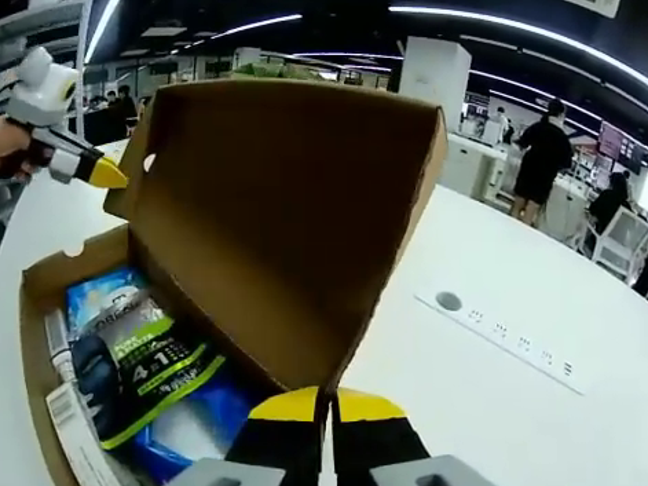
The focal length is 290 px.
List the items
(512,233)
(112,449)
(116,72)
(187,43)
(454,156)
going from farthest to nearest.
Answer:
(187,43)
(116,72)
(454,156)
(512,233)
(112,449)

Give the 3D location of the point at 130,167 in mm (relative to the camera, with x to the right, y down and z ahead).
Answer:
(-213, -87, 260)

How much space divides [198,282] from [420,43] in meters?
5.994

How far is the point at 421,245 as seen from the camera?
51.2 centimetres

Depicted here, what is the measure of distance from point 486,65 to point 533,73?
1043mm

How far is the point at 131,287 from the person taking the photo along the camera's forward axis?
0.277 meters

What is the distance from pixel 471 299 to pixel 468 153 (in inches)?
108.27

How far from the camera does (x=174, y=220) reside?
0.234 m

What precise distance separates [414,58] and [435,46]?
1.640 feet

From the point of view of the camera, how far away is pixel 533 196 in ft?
6.838

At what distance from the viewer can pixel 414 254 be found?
482 millimetres

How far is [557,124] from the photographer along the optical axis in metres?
1.716

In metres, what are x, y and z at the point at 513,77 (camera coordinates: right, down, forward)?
(3.992, -3.604, 4.447)

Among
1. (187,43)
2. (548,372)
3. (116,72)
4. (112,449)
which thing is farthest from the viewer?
(187,43)

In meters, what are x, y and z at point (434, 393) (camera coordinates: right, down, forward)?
(0.110, 0.147, 0.245)

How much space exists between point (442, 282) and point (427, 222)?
22.7cm

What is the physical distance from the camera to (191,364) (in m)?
0.181

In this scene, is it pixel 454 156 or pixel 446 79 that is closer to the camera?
pixel 454 156

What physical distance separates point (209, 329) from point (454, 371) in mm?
250

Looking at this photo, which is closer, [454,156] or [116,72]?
[454,156]

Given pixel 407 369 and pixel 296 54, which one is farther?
pixel 296 54

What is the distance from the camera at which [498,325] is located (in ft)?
1.116

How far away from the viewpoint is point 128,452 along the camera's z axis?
11.7 cm
